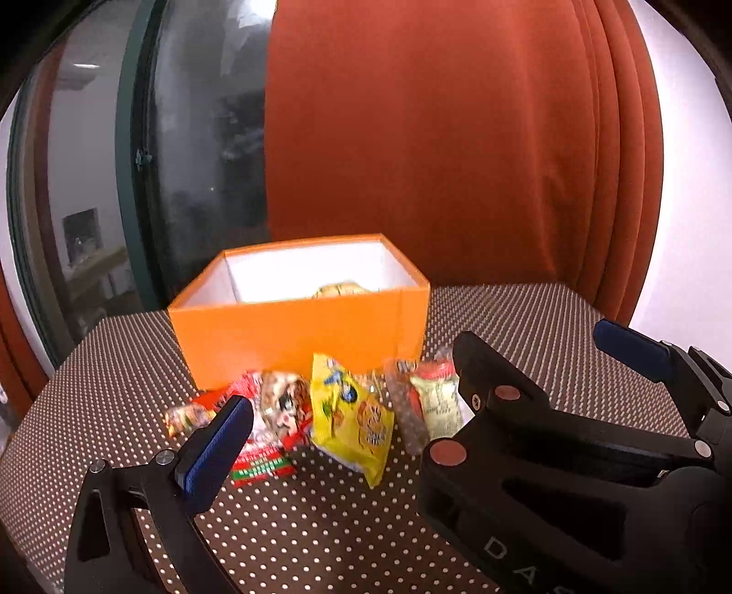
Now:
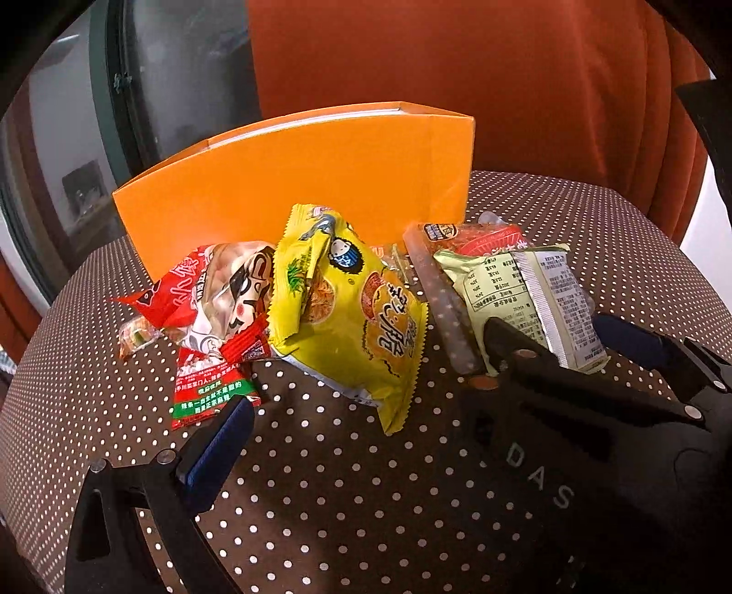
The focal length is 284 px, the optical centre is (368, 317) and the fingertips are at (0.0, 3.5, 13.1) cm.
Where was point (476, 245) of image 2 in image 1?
[430, 374]
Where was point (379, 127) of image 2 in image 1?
[367, 299]
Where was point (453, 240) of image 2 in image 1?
[414, 371]
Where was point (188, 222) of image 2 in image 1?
[234, 348]
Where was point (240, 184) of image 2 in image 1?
[274, 329]
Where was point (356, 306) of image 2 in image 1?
[354, 421]
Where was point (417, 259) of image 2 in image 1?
[389, 382]
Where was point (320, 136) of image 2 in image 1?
[327, 304]
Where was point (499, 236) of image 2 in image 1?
[443, 370]
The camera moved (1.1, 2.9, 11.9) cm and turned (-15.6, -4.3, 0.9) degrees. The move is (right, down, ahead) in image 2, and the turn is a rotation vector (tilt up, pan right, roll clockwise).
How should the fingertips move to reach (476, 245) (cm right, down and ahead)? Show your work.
Same point in image 1: (430, 374)
Lens distortion: too large to triangulate
Depth ≈ 17.3 cm
Right of the camera ≈ 7.1 cm
Down from the camera ≈ -4.8 cm
Offset = (right, down, depth) - fingertips = (7.1, -4.8, 17.3) - (0.0, 3.5, 13.1) = (7.1, -8.3, 4.2) cm
Between the fingers? no
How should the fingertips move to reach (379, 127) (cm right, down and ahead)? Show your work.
Same point in image 1: (367, 299)
Lens distortion: too large to triangulate
Depth ≈ 15.4 cm
Right of the camera ≈ 0.7 cm
Down from the camera ≈ -12.4 cm
Offset = (right, down, depth) - fingertips = (0.7, -12.4, 15.4) - (0.0, 3.5, 13.1) = (0.7, -15.9, 2.3) cm
Between the fingers? no
